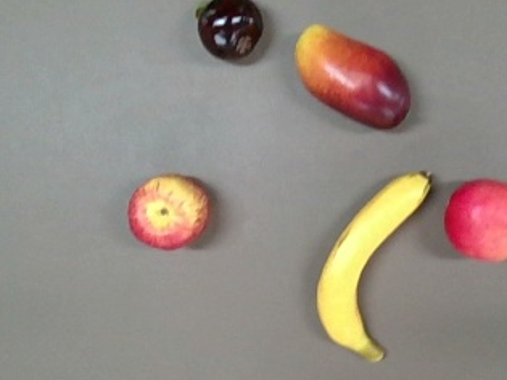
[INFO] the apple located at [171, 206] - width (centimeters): 7.4
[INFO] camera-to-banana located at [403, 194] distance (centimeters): 58.0
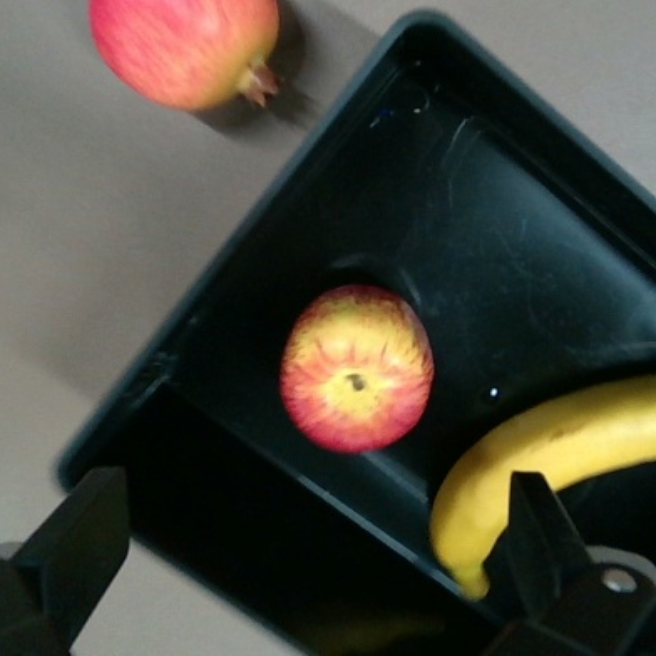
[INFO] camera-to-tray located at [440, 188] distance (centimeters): 32.8
